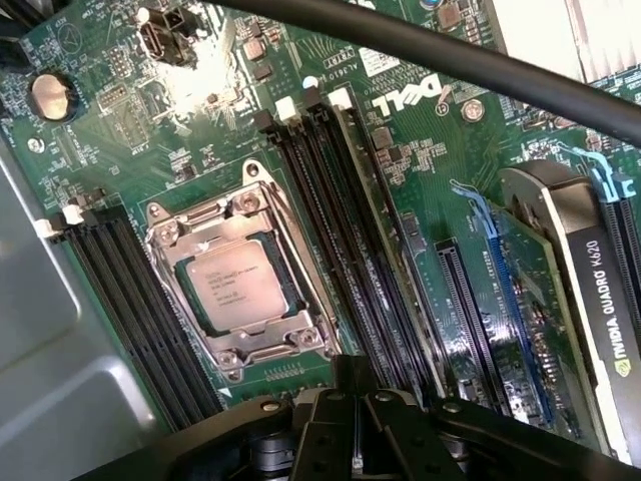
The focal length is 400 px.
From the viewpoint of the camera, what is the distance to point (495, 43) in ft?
0.468

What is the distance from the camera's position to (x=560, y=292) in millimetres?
94

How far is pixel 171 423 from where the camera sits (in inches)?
9.00

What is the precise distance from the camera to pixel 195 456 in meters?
0.081

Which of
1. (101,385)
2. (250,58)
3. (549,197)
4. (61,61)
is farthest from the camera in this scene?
(101,385)

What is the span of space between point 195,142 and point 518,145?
13.6cm

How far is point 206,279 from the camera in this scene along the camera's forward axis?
18.8cm

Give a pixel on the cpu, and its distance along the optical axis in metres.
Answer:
(237,289), 0.185 metres

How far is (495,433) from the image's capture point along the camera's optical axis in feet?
0.290

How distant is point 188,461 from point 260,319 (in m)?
0.109

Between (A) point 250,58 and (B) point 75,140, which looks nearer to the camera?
(A) point 250,58

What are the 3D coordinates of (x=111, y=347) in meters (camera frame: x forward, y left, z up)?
(0.222, 0.118, -0.058)

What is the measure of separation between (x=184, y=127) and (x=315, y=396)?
0.431ft

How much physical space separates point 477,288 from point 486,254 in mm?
16

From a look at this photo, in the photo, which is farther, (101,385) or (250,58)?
(101,385)

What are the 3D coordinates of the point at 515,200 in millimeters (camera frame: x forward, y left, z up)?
(125, -62, 14)

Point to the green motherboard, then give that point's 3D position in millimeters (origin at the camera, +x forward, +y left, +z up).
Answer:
(200, 151), at (179, 54, 42)

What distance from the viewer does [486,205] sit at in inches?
5.67

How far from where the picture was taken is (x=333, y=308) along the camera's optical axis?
186mm
